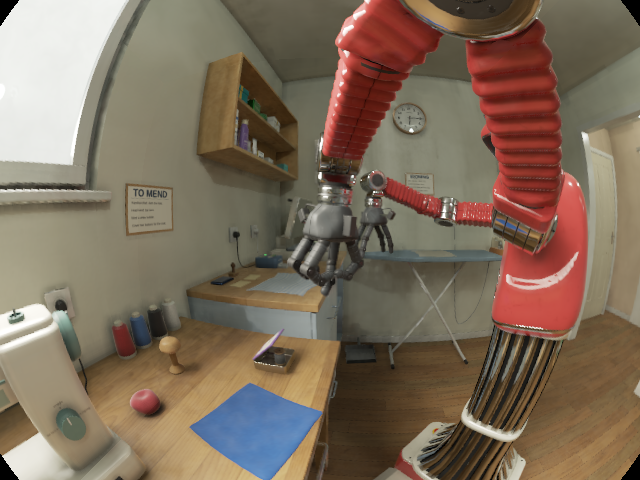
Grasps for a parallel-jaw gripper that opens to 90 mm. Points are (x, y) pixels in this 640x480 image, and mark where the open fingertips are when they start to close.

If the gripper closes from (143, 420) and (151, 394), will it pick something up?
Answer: Yes

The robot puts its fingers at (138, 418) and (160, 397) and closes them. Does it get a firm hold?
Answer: Yes

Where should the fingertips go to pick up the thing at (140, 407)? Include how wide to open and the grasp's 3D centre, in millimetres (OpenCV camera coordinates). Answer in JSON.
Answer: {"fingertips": [[130, 413], [163, 400]], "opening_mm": 90, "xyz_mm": [-369, 357, 304]}

